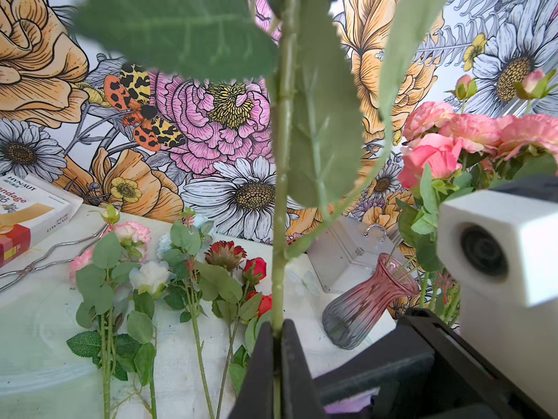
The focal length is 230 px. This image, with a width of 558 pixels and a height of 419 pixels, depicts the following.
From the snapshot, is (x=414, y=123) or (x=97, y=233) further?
(x=97, y=233)

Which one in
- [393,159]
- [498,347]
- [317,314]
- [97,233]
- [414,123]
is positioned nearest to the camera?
[498,347]

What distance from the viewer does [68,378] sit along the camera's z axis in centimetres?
29.2

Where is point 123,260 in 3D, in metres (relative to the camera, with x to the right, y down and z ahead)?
(-0.256, 0.079, 0.391)

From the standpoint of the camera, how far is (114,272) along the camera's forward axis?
1.180ft

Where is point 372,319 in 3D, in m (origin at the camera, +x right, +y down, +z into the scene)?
(0.208, 0.227, 0.525)

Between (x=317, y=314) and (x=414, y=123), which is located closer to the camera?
(x=414, y=123)

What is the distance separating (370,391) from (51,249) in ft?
1.614

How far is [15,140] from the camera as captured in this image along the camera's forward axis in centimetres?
39.6

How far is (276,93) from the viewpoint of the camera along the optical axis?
3.06 inches

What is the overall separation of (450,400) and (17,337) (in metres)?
0.447

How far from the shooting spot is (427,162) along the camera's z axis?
0.293 meters

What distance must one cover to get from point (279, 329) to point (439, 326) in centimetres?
10.2

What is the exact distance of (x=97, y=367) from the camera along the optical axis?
1.019 ft

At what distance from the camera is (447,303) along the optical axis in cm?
32.2

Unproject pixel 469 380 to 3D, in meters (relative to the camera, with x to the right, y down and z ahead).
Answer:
(0.080, 0.067, 0.100)

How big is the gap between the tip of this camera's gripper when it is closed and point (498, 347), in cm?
9.6

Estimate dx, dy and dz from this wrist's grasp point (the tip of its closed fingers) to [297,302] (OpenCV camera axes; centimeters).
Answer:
(4.6, 16.9, 49.9)

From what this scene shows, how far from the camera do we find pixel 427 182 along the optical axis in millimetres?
293

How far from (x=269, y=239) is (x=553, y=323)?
2.154 feet

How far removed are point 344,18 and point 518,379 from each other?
51.4cm

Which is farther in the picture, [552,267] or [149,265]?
[149,265]

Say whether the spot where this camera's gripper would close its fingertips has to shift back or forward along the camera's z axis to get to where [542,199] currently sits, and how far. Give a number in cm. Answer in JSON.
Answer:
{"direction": "back", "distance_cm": 2.0}

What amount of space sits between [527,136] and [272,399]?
14.73 inches

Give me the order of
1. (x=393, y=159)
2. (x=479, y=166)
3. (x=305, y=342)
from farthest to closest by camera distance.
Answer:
(x=393, y=159), (x=305, y=342), (x=479, y=166)

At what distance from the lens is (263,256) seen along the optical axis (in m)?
0.668

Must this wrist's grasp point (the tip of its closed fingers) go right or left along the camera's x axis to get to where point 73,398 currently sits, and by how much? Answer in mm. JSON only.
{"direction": "left", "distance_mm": 243}
